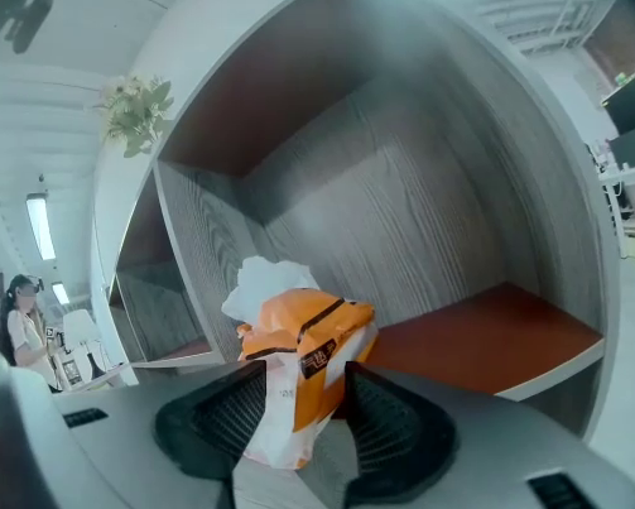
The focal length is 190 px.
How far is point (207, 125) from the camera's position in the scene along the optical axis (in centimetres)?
16.0

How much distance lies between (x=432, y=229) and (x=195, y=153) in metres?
0.273

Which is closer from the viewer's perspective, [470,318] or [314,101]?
[470,318]

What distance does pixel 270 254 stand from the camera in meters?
0.258

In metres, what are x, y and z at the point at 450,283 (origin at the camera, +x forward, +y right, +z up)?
(0.181, 0.142, -0.029)

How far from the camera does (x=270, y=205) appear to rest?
26.0 centimetres

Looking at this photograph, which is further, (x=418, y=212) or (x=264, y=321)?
(x=418, y=212)

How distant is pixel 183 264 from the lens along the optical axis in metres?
0.148

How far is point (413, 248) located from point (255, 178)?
0.230 meters

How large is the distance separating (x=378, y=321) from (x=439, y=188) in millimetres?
163

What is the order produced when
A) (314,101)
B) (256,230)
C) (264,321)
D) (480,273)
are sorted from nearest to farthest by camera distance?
(264,321) → (480,273) → (314,101) → (256,230)

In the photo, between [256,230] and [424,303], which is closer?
[424,303]

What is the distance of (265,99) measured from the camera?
0.165 m

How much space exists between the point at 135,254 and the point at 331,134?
0.403 metres

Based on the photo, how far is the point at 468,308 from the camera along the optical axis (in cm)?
15.7

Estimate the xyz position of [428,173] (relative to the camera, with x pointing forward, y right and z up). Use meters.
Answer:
(0.179, 0.116, 0.085)

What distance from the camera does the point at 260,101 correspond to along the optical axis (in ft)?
0.544

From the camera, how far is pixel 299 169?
23.7cm

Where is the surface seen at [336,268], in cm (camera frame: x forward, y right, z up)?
(23.2, 2.3, -1.7)

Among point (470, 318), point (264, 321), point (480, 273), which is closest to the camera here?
point (264, 321)

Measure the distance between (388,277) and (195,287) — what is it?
197 mm

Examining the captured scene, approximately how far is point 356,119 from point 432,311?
0.236 meters

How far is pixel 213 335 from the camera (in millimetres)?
144
